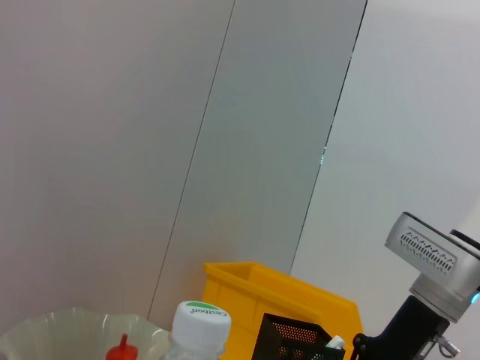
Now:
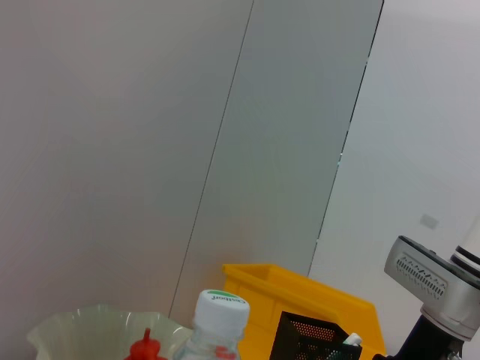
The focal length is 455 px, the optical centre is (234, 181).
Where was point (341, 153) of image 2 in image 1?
[325, 147]
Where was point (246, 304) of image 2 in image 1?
[227, 317]
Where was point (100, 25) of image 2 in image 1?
[74, 15]
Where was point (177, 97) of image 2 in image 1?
[157, 91]
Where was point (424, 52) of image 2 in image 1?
[408, 48]
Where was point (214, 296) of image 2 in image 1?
[193, 309]
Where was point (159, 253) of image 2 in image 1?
[138, 253]
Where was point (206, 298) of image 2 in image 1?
[184, 312]
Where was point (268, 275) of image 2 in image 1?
[250, 273]
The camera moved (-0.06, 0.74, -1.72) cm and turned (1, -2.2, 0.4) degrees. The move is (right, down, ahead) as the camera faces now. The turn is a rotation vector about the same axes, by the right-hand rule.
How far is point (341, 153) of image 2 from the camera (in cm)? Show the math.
Match in image 1: (325, 147)
Lens distortion: small
Without the rotation = (325, 147) rotated by (-1, 2.2, -0.4) degrees = (343, 154)
Disparity in x = 343 − 341 = 2 px, too small to triangulate
Depth ≈ 98.2 cm
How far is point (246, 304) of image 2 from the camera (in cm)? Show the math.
Match in image 1: (227, 317)
Lens distortion: small
Without the rotation = (227, 317) rotated by (-1, 2.2, -0.4) degrees = (245, 326)
Disparity in y = 326 − 304 = 22 px
Pixels from centre = 326 − 181 = 145 px
Depth = (focal length × move down − pixels from centre × move ahead) / disparity = (455 × 0.74 − 145 × (-1.72)) / 22 = (336.7 − (-249.4)) / 22 = 586.1 / 22 = 26.6 cm
